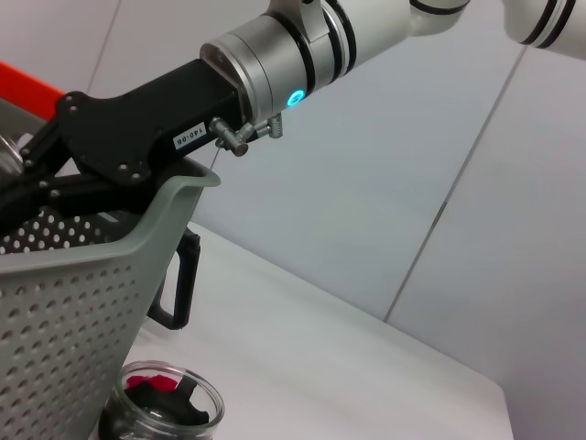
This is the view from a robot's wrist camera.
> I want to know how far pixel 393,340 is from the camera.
approximately 829 mm
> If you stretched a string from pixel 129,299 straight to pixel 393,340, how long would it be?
approximately 592 mm
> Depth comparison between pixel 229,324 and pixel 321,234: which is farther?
pixel 321,234
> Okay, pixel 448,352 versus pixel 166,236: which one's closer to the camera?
pixel 166,236
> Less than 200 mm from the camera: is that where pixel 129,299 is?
no
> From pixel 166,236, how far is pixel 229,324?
approximately 345 mm
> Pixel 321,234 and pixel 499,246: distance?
approximately 272 mm
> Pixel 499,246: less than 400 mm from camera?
no
